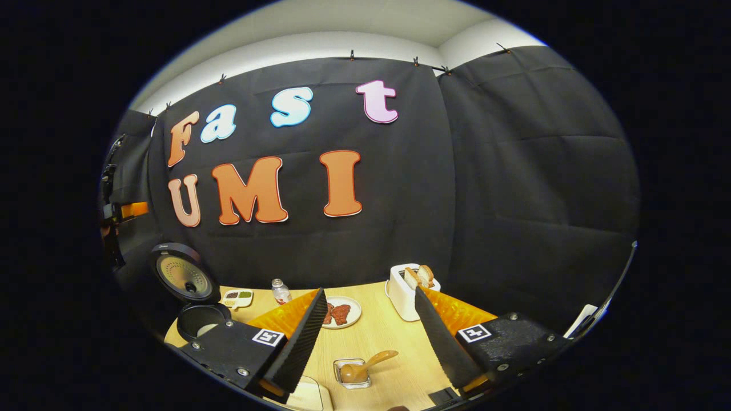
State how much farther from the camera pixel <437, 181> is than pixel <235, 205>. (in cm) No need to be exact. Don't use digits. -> Seventeen centimetres.
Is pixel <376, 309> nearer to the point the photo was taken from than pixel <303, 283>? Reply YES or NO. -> YES.
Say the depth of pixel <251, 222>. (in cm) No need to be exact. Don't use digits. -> Seventy-two centimetres.
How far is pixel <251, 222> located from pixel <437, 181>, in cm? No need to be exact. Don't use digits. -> Ninety-two centimetres.
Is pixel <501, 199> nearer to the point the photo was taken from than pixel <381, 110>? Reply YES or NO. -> YES.
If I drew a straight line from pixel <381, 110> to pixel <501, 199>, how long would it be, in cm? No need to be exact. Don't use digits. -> Seventy centimetres.
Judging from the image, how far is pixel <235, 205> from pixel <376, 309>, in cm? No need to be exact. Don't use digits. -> Seventy-nine centimetres.
